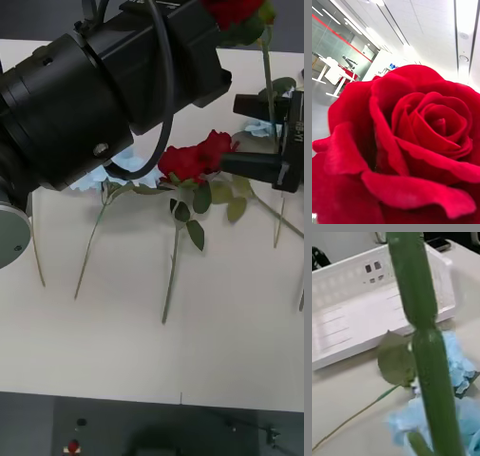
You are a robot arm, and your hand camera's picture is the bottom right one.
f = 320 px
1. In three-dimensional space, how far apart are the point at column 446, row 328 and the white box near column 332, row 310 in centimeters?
30.6 cm
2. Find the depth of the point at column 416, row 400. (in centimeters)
39.3 cm
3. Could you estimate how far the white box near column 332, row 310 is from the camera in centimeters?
80.9 cm
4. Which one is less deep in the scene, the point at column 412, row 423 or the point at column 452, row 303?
the point at column 412, row 423
